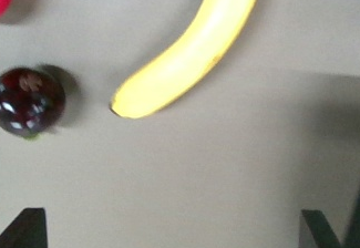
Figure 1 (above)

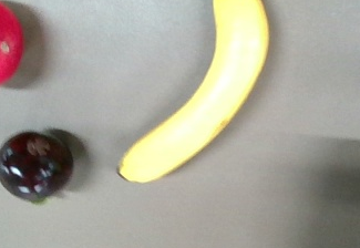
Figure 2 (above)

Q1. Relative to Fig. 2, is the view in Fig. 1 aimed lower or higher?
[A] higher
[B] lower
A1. [B]

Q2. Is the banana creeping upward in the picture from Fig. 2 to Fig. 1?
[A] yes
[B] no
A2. [A]

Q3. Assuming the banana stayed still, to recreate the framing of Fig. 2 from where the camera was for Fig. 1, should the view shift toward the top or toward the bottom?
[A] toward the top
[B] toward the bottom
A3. [A]

